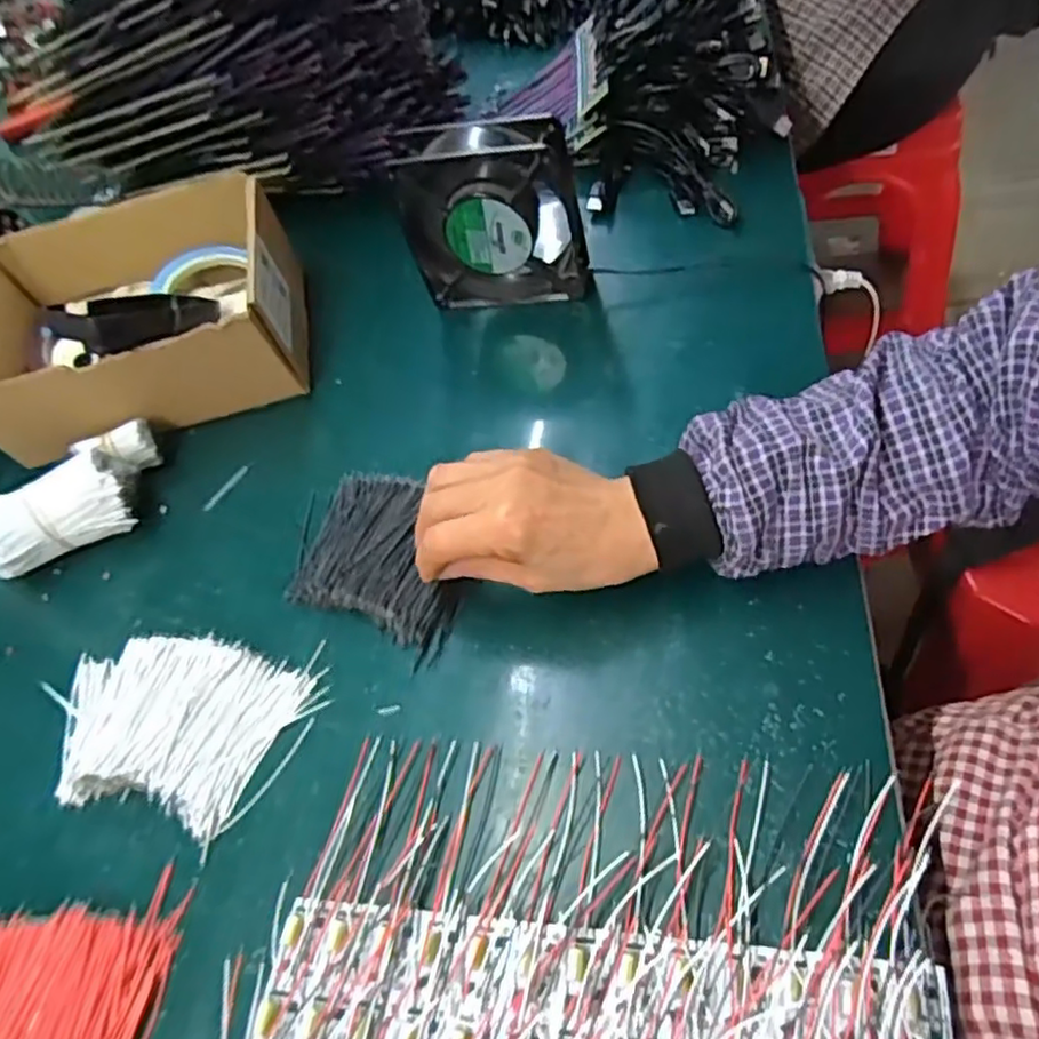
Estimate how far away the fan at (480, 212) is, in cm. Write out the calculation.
Edges: (398, 215), (581, 216)
True span: about 13.2 cm
Span in pixels = sqrt((581 - 398)^2 + (216 - 215)^2) = 183 px
Focal length: about 760 px
Depth = focal length * true span / span in pixels = 760 * 13.2 / 183 = 54.8 cm
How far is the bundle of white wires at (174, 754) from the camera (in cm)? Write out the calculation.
Edges: (81, 659), (297, 723)
True span: about 12.3 cm
Span in pixels = sqrt((297 - 81)^2 + (723 - 659)^2) = 225 px
Depth = focal length * true span / span in pixels = 760 * 12.3 / 225 = 41.5 cm
